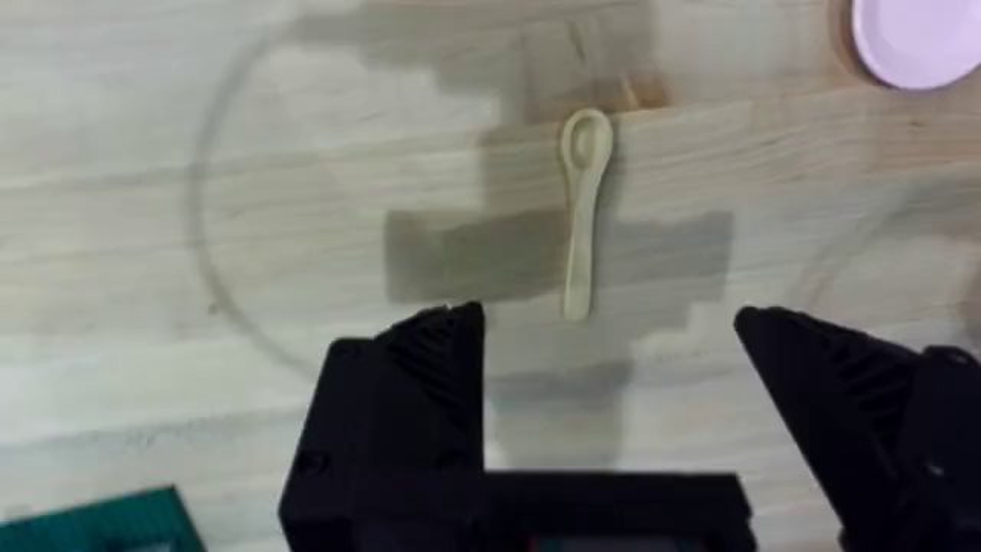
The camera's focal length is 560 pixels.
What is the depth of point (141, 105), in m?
0.269
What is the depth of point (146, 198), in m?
0.282
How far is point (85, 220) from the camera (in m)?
0.284
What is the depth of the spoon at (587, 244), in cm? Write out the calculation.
True size ≈ 11.2 cm
Edge pixels: (587, 108), (587, 318)
Apparent size = 318 − 108 = 210 px
Distance from the camera = focal length × true size / apparent size = 560 × 11.2 / 210 = 29.9 cm
